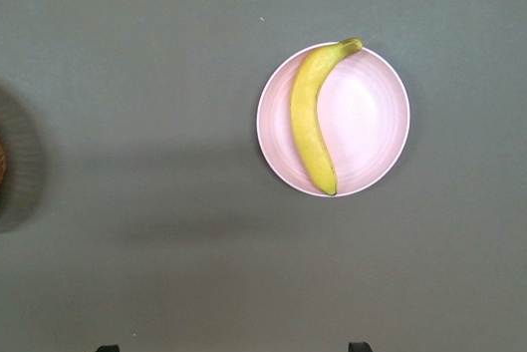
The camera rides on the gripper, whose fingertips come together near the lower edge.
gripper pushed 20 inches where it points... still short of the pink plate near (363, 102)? No
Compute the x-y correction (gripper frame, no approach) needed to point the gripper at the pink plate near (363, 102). The sideways and vertical offset from the gripper's axis to the pink plate near (363, 102) is 5.8 inches right and 6.2 inches up.
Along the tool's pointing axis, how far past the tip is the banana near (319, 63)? The approach-axis offset between the TCP and the banana near (319, 63) is 12.7 inches.
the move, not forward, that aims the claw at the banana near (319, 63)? The alignment correction needed for the banana near (319, 63) in the end effector's frame is 3.3 inches right and 7.8 inches up.
